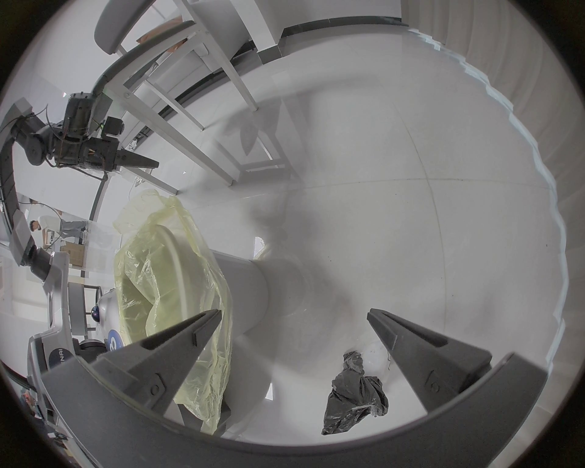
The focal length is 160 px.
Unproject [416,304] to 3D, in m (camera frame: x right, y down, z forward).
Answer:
(0.251, 0.139, 0.249)

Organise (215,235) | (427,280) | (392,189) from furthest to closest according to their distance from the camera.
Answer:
(215,235)
(392,189)
(427,280)

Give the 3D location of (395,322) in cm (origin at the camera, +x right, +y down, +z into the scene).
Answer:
(5.3, 4.5, 6.5)

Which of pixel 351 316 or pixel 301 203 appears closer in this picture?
pixel 351 316

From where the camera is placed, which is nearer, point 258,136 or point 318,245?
point 318,245

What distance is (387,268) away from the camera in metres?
0.286

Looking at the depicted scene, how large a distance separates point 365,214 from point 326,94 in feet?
1.605

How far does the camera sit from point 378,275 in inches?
11.39

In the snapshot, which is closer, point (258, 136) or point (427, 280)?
point (427, 280)

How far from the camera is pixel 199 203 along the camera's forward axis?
512 mm

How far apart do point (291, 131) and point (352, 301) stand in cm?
50.7

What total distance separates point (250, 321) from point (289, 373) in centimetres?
15.9

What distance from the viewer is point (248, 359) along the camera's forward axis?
0.331 m

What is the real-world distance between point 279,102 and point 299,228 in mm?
538

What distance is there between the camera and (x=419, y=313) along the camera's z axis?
0.242 metres

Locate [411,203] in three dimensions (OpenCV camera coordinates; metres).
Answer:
(0.266, -0.068, 0.295)

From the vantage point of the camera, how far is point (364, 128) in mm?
374

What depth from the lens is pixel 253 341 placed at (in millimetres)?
339

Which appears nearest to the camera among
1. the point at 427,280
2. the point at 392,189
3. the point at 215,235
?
the point at 427,280

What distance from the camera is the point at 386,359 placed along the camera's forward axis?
0.240 m

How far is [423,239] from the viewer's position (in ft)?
0.893

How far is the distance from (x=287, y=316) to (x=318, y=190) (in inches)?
11.94

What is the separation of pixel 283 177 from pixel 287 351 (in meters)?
0.434
